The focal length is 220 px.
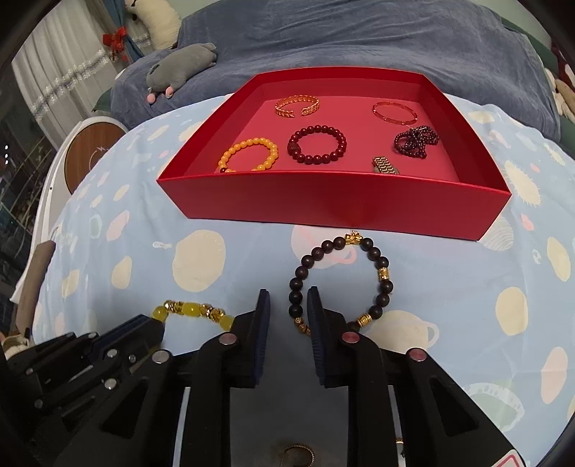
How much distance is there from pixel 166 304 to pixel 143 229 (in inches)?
3.92

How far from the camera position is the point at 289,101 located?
0.272 metres

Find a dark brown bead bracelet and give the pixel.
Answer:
(373, 272)

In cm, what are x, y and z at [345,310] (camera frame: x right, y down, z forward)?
(3.1, 3.8, 11.7)

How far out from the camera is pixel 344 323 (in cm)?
8.6

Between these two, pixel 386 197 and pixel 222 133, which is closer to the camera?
pixel 386 197

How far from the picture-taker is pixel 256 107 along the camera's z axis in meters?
0.272

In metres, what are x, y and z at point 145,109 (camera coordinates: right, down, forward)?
(-0.716, -0.663, 0.792)

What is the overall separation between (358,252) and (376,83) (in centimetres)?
25.5

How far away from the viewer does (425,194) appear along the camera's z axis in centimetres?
10.1

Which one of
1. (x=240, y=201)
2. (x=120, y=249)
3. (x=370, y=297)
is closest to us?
(x=370, y=297)

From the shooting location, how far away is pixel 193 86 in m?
0.740

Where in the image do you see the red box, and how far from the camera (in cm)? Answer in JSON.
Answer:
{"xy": [323, 200], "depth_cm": 12.7}

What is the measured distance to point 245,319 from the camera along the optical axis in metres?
0.092

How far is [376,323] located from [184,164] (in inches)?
7.32

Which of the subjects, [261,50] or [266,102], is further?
[261,50]

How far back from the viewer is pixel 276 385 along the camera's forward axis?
0.332ft

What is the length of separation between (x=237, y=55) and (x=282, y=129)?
1147 mm

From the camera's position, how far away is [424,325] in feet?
0.331
